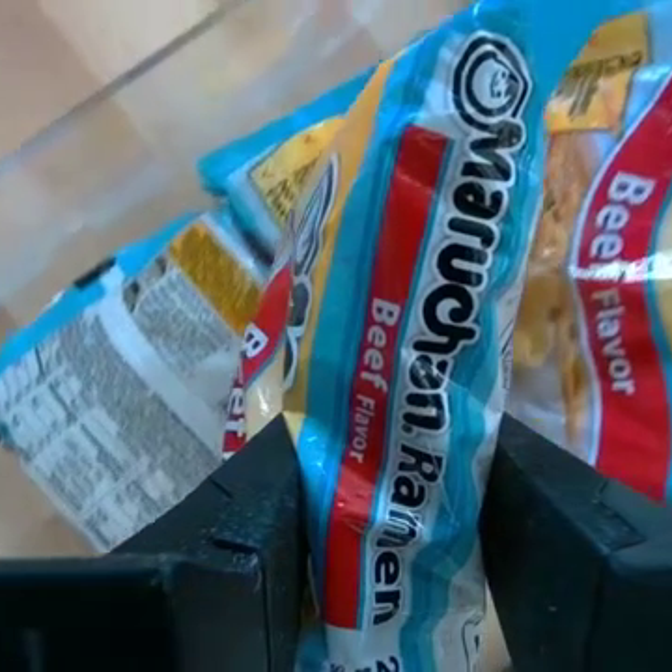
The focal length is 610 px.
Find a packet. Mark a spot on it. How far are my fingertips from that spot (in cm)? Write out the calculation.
Where the fingertips would meet: at (403, 439), depth ≈ 10.9 cm
Packet: at (98, 394), depth ≈ 18.0 cm
Ahead = object depth - fingertip depth = 18.0 - 10.9 = 7.1 cm
Right of the fingertips ≈ -8.4 cm
Down from the fingertips ≈ -0.1 cm
Total distance = sqrt(ahead^2 + right^2 + down^2) = sqrt(7.1^2 + (-8.4)^2 + (-0.1)^2) = 11.0 cm
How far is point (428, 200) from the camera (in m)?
0.07
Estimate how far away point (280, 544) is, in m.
0.07
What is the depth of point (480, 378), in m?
0.08
